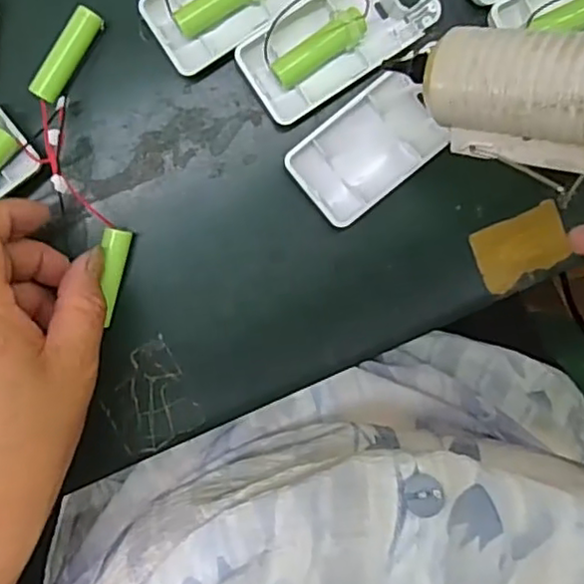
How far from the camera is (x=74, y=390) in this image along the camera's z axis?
26.7cm

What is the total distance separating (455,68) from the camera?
240 mm

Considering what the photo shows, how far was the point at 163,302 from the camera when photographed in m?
0.324

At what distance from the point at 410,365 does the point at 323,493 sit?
163 millimetres

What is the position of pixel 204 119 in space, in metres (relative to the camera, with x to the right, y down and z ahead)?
(-0.044, -0.087, 0.312)

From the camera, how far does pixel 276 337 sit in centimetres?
32.8

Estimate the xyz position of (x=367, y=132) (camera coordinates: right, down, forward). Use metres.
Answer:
(0.037, -0.079, 0.314)

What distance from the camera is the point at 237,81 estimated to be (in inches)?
12.19

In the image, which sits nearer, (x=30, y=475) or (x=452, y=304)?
(x=30, y=475)

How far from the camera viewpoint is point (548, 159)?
0.248 m

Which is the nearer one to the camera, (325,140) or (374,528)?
(374,528)

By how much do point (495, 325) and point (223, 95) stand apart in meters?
0.308

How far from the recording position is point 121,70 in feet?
1.006

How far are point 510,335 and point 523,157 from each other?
11.30 inches

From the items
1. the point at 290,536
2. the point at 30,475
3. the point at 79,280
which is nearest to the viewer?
the point at 290,536

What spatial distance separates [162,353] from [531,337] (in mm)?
308

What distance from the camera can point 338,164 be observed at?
315 mm

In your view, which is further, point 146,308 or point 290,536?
point 146,308

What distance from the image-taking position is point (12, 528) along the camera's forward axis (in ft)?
0.834

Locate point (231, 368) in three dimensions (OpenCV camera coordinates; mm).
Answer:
(-31, 38, 328)

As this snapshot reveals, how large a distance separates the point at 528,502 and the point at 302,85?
20.3 cm

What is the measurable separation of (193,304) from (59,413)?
0.295 ft

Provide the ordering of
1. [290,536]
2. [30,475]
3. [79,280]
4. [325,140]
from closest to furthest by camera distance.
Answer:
[290,536] → [30,475] → [79,280] → [325,140]
